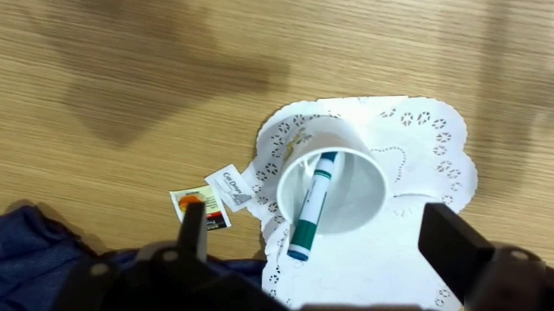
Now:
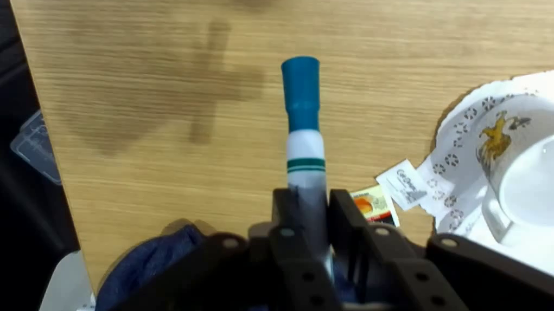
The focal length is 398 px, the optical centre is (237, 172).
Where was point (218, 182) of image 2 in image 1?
[59, 167]
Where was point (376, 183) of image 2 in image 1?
[206, 183]
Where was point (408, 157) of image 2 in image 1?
[233, 162]
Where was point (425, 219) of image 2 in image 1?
[252, 221]
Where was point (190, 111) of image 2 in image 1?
[28, 92]
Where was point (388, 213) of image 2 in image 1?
[219, 213]
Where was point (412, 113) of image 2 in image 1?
[234, 121]
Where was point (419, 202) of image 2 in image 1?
[245, 205]
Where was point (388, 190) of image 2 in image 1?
[217, 191]
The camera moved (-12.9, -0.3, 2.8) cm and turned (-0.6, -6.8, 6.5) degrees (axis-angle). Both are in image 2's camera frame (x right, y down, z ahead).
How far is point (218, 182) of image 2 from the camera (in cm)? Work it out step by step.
In image 1: (59, 167)
Lens distortion: small
Corrected for the turn = (59, 167) rotated by (0.6, 6.8, -6.5) degrees = (113, 180)
Parallax in x = 113 - 218 = -105 px
Pixels from centre = 113 - 237 = -124 px
Depth = (focal length · move right - pixels from centre · move ahead) / parallax = (398 · (-12.9) - (-124) · 2.8) / (-105) = (-5134.2 - (-347.2)) / (-105) = -4787 / (-105) = 45.6 cm
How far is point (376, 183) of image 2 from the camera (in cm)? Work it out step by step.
In image 1: (206, 183)
Lens distortion: small
Corrected for the turn = (206, 183) rotated by (0.6, 6.8, -6.5) degrees = (254, 180)
Parallax in x = 254 - 376 = -122 px
Pixels from centre = 254 - 237 = 17 px
Depth = (focal length · move right - pixels from centre · move ahead) / parallax = (398 · (-12.9) - 17 · 2.8) / (-122) = (-5134.2 - 47.6) / (-122) = -5181.8 / (-122) = 42.5 cm
